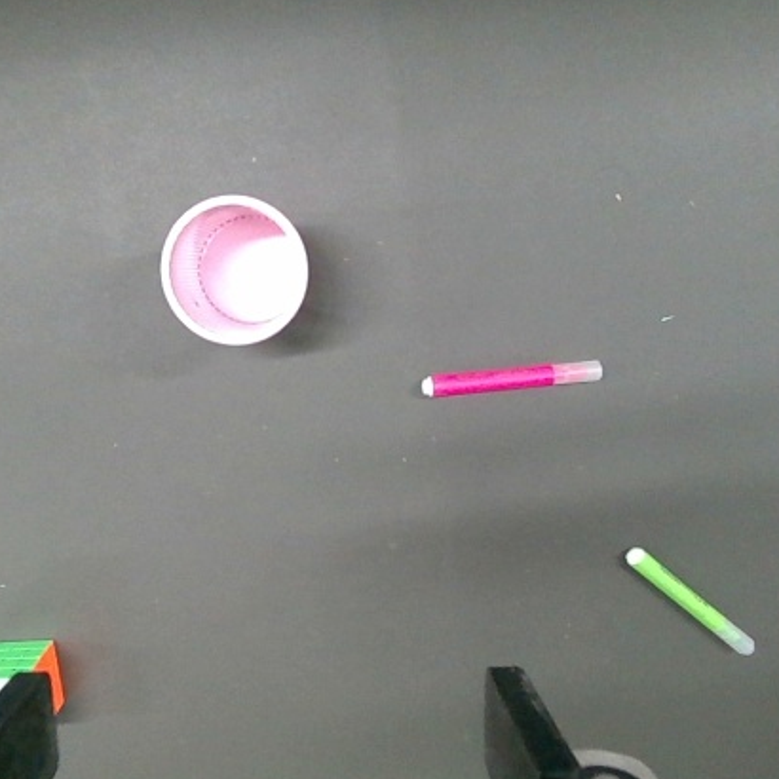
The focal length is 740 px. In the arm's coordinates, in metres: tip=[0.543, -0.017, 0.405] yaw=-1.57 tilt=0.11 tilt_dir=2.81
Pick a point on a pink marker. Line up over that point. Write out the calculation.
Pink marker: at (515, 380)
Where the gripper would land: (325, 418)
Offset right in the picture ≈ 0.143 m
Offset up in the picture ≈ 0.028 m
Picture right, in the arm's axes = (cos(yaw), sin(yaw)) = (cos(-1.57), sin(-1.57)) = (0.001, -1.000)
Picture up, in the arm's axes = (-sin(yaw), cos(yaw)) = (1.000, 0.001)
Move = offset right · picture right + offset up · picture up = 0.143 · (0.001, -1.000) + 0.028 · (1.000, 0.001) = (0.028, -0.143) m
New position = tip + move = (0.543, -0.017) + (0.028, -0.143) = (0.571, -0.160) m
Length of the move = √(0.028² + (-0.143)²) = 0.146 m
Lined up already (within 0.02 m)? 0.146 ≥ 0.02, so no
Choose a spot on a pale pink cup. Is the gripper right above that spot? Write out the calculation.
Pale pink cup: at (236, 272)
Where the gripper would land: (325, 418)
Offset right in the picture ≈ -0.063 m
Offset up in the picture ≈ 0.111 m
Picture right, in the arm's axes = (cos(yaw), sin(yaw)) = (cos(-1.57), sin(-1.57)) = (0.001, -1.000)
Picture up, in the arm's axes = (-sin(yaw), cos(yaw)) = (1.000, 0.001)
Move = offset right · picture right + offset up · picture up = -0.063 · (0.001, -1.000) + 0.111 · (1.000, 0.001) = (0.111, 0.063) m
New position = tip + move = (0.543, -0.017) + (0.111, 0.063) = (0.654, 0.046) m
Length of the move = √(0.111² + 0.063²) = 0.128 m
Lined up (within 0.02 m)? 0.128 ≥ 0.02, so no
